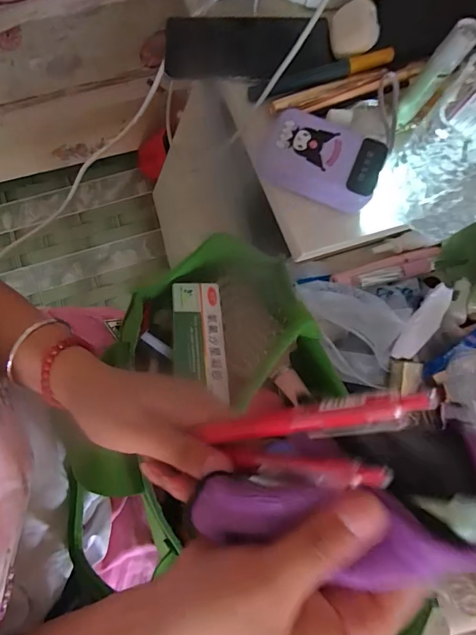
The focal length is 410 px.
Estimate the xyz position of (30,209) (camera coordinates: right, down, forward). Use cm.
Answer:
(-62.5, -31.9, 106.9)

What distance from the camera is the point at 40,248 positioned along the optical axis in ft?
3.38

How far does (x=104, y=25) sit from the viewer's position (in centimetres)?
76.5

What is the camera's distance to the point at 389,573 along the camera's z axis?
180mm

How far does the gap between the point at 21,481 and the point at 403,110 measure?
43.5cm

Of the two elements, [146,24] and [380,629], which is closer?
[380,629]

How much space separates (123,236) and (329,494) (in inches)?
40.91

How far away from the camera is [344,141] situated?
1.204 feet

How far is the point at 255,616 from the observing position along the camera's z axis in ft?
0.57

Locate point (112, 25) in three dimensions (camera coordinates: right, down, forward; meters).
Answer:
(-0.269, -0.596, 0.770)

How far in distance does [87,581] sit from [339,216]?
374 millimetres

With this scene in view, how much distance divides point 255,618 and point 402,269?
0.37 metres

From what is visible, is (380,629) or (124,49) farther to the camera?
(124,49)

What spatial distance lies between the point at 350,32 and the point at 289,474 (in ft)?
1.34

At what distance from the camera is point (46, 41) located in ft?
2.43

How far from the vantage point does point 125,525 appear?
417 mm

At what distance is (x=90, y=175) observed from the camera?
112.3 centimetres

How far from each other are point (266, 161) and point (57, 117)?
80.1 centimetres

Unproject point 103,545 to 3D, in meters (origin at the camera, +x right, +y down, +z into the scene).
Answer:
(-0.141, 0.224, 0.386)

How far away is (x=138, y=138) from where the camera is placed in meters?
1.06
